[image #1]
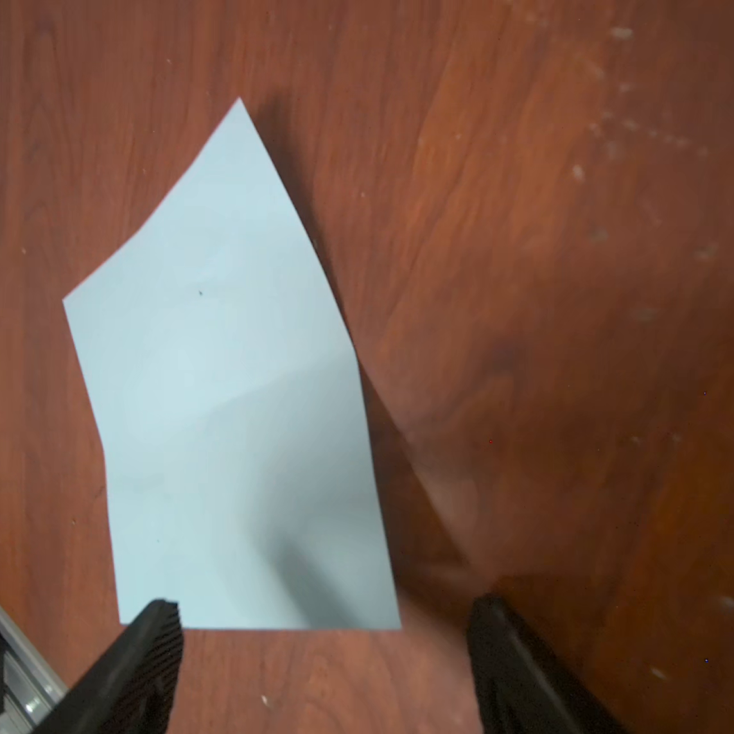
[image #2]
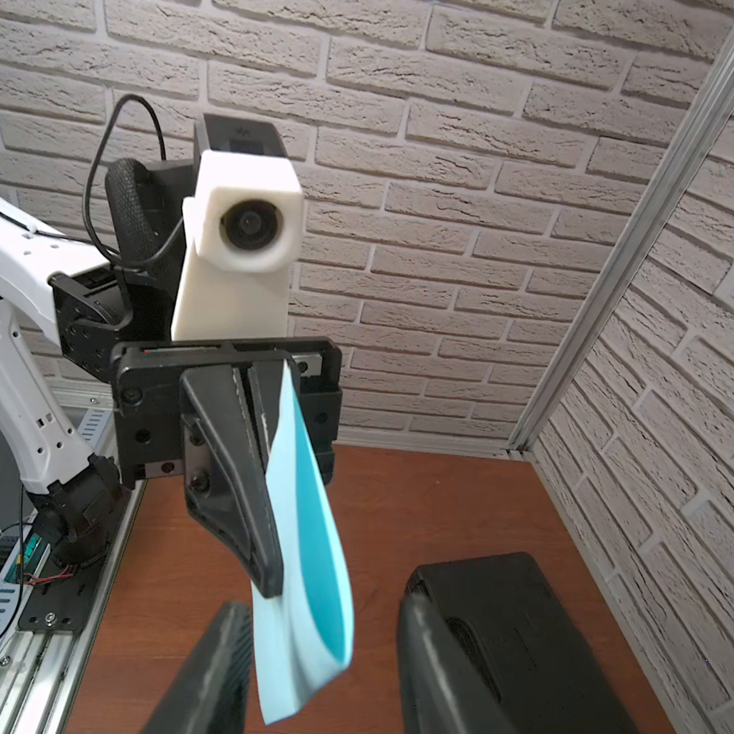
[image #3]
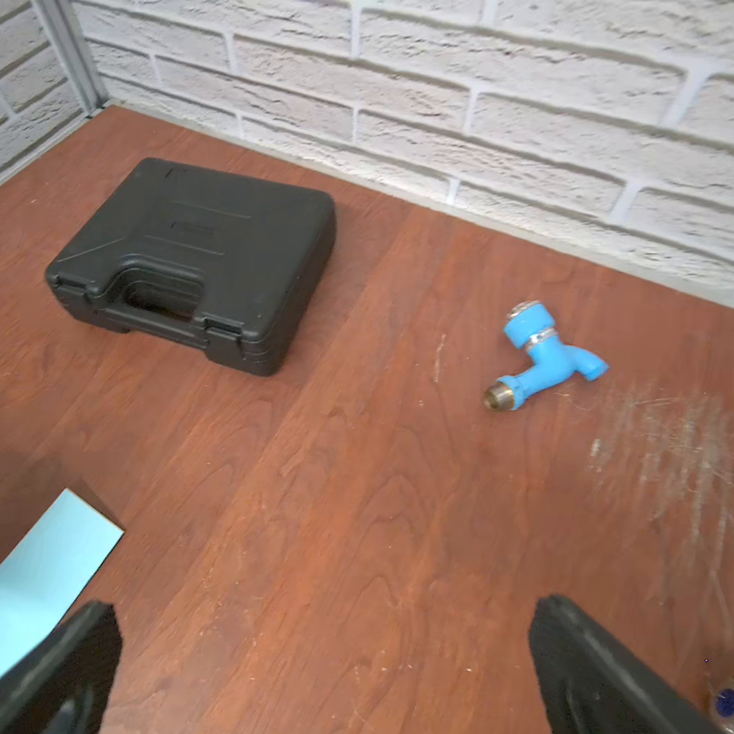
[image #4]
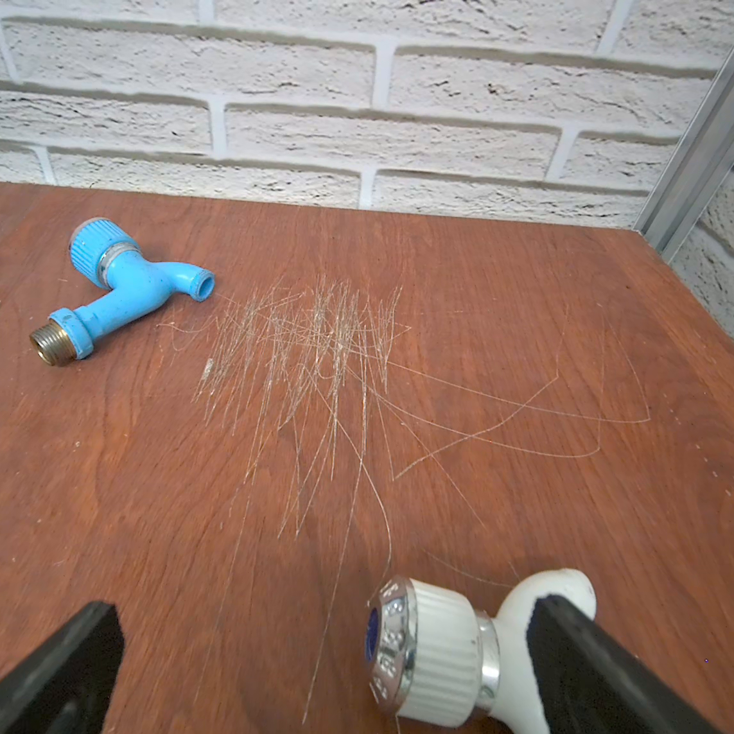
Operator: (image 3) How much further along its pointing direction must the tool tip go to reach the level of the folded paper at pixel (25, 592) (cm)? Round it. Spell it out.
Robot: sixteen centimetres
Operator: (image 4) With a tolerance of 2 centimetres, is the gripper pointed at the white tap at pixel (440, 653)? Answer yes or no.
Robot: no
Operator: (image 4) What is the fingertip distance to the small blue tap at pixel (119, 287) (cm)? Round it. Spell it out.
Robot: twenty-three centimetres
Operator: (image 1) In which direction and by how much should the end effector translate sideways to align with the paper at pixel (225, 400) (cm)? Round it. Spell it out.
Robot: three centimetres to the left
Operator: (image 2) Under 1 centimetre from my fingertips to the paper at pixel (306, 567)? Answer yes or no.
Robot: no
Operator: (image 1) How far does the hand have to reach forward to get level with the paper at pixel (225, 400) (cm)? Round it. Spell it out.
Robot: five centimetres
